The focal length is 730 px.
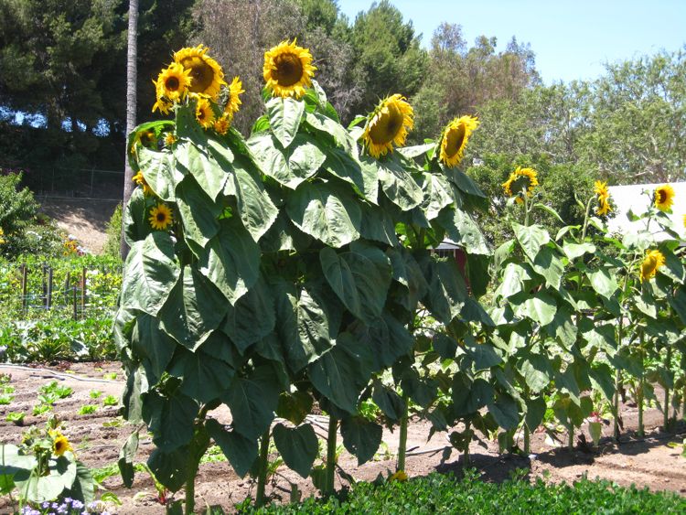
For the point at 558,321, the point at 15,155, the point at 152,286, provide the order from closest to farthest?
the point at 152,286 < the point at 558,321 < the point at 15,155

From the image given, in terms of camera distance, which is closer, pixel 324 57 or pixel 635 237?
pixel 635 237

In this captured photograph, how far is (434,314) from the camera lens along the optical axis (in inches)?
135

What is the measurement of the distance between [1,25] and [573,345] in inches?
1106

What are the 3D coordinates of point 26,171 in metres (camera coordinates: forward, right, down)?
(28.53, -12.29, -3.34)

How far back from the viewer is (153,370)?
2635 millimetres

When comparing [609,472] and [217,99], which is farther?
[609,472]

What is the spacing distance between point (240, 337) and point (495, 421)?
1.66 metres

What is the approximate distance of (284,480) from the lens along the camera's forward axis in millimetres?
4012

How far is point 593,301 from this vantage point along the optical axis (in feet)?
14.4

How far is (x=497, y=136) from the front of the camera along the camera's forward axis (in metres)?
31.8

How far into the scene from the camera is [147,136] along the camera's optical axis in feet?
9.44

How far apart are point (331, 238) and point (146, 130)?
83 centimetres

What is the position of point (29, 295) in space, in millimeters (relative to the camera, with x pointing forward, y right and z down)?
(10898, -4655, 557)

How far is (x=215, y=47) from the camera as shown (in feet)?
88.0

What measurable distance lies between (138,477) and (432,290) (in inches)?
79.1

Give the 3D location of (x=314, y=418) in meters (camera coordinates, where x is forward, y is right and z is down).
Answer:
(5.33, -0.21, 1.17)

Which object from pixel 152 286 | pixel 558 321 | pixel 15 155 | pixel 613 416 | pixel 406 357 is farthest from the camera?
pixel 15 155

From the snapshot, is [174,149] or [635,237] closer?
[174,149]

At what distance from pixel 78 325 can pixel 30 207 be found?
11671mm

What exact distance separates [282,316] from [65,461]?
108cm

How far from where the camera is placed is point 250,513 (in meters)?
2.69

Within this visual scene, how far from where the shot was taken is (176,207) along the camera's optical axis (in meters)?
2.75
